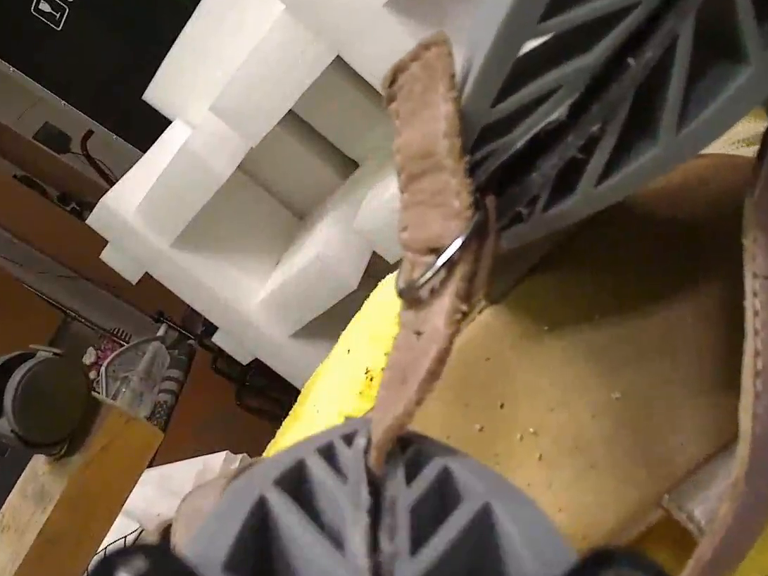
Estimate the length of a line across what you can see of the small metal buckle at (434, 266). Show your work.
True span ≈ 1.7 cm
Edge pixels: (398, 295), (481, 229)
Span in pixels = √((481 − 398)² + (295 − 229)²) = 106 px
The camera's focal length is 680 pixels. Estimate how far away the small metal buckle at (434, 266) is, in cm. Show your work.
Distance from the camera = focal length × true span ÷ span in pixels = 680 × 1.7 ÷ 106 = 10.9 cm
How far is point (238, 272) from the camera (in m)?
1.175
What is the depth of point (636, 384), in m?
0.131
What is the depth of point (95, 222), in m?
1.133
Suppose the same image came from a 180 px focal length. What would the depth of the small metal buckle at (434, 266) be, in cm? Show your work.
Distance from the camera = focal length × true span ÷ span in pixels = 180 × 1.7 ÷ 106 = 2.9 cm
